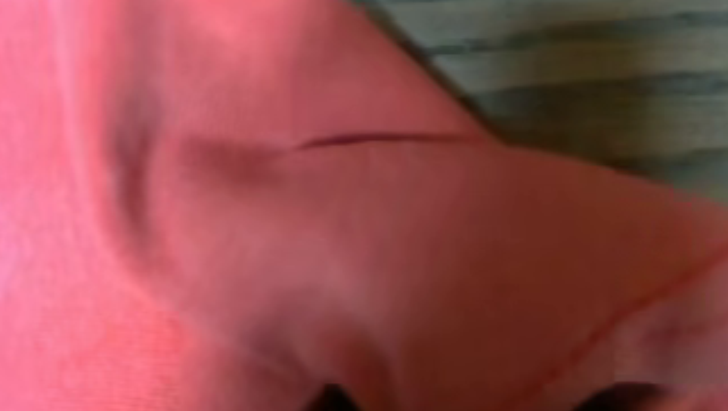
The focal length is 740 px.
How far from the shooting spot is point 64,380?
10.8 centimetres

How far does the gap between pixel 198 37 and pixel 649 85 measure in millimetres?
57

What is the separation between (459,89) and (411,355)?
0.034 metres

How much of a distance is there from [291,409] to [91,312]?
0.029 meters

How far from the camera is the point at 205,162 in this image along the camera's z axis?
0.096m

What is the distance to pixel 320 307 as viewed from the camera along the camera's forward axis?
0.096 m

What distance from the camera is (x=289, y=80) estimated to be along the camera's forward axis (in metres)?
0.093

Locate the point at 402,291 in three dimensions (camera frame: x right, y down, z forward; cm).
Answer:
(0.5, 1.1, 9.3)

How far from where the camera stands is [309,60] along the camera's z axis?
0.301 ft

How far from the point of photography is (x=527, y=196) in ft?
0.297

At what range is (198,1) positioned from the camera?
92 mm

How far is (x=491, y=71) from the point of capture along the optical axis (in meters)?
0.091

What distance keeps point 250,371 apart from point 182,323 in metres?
0.011

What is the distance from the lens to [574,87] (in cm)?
9.0

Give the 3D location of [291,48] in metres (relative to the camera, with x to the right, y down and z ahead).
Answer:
(-0.009, -0.019, 0.092)

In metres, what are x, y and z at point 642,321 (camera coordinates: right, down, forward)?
(0.035, 0.015, 0.090)

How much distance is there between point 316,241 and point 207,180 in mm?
16

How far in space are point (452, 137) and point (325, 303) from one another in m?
0.026
